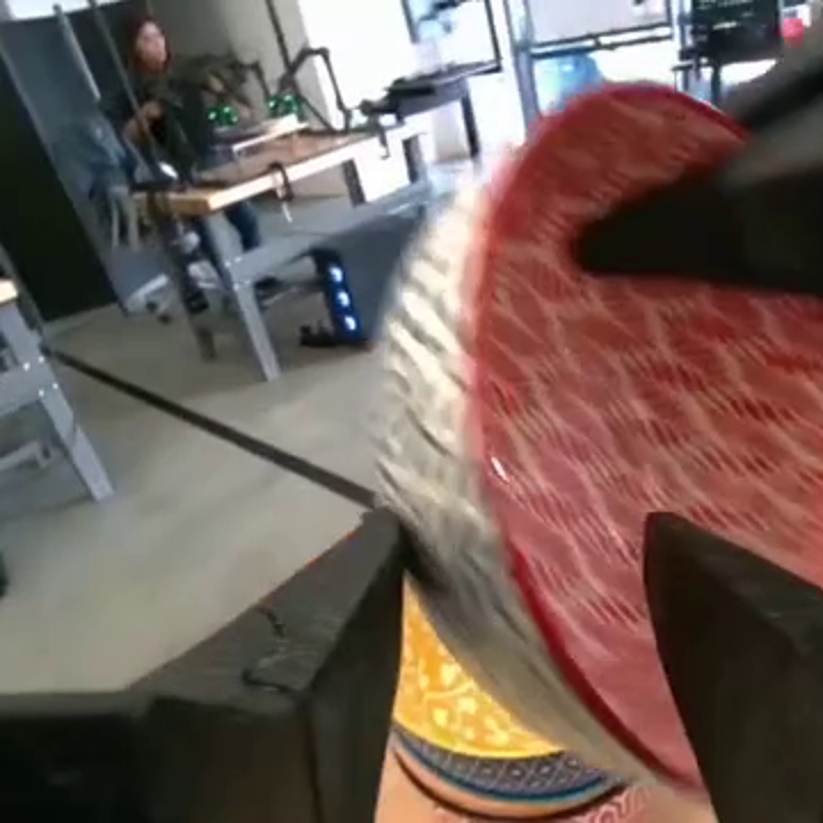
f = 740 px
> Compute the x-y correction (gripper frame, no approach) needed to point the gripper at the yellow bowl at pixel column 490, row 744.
Left: 0 centimetres, then down: 13 centimetres
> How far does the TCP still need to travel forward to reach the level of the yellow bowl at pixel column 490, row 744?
~9 centimetres
